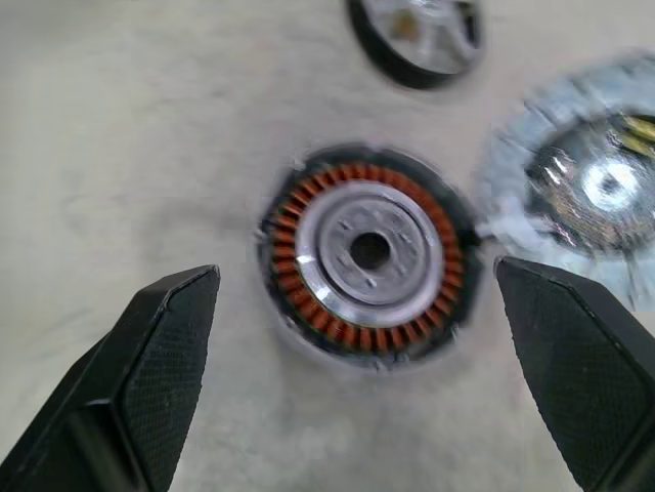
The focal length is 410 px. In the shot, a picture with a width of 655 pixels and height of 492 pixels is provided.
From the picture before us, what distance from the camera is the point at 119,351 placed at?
6.3cm

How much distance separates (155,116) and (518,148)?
0.499 ft

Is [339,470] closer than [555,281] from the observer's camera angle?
No

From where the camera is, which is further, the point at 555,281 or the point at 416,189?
the point at 416,189

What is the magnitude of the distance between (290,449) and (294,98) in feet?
0.48

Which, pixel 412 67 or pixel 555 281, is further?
pixel 412 67

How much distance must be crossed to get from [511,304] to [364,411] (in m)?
0.08

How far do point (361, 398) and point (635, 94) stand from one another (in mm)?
154

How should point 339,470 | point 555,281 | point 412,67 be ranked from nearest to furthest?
point 555,281, point 339,470, point 412,67

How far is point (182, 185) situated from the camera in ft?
0.52

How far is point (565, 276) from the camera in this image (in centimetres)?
8.0

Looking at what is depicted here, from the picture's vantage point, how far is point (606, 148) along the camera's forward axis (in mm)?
156

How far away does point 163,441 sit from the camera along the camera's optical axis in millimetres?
68

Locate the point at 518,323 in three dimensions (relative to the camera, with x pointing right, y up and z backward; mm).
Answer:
(44, -18, -92)

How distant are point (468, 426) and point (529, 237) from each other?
0.254ft

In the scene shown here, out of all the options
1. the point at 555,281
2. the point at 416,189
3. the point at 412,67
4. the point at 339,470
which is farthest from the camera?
the point at 412,67

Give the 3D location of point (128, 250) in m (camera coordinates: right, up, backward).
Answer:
(-0.072, -0.003, -0.148)

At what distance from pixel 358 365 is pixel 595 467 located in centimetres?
9.4

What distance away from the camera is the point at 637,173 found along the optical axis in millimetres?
153

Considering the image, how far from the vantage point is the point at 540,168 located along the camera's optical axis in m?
0.16

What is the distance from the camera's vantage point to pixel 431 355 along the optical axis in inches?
6.15

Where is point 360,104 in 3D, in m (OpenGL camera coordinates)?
(0.018, 0.067, -0.195)

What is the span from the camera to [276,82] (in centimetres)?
18.9
